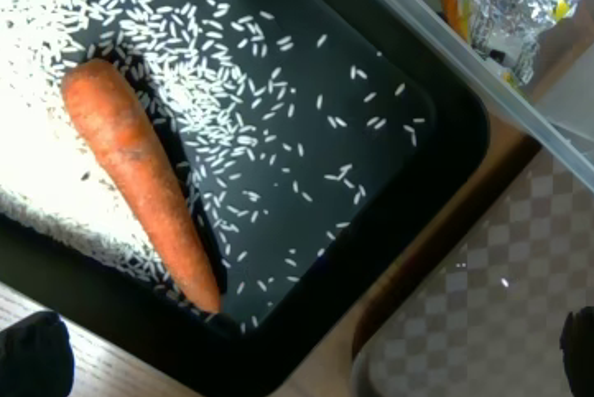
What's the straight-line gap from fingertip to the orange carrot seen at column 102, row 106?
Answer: Close to 158mm.
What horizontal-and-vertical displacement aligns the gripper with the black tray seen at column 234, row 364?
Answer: Shift 41mm to the left and 155mm down.
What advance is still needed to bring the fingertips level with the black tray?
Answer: I'd say 133mm.
